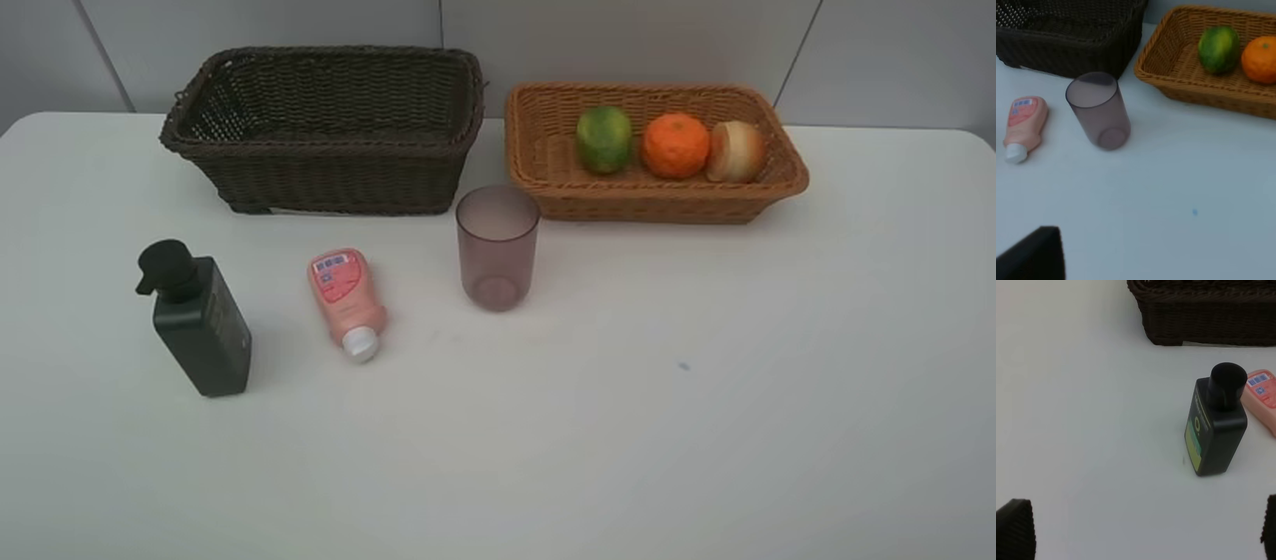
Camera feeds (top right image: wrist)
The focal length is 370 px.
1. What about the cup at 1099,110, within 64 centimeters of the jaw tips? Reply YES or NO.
YES
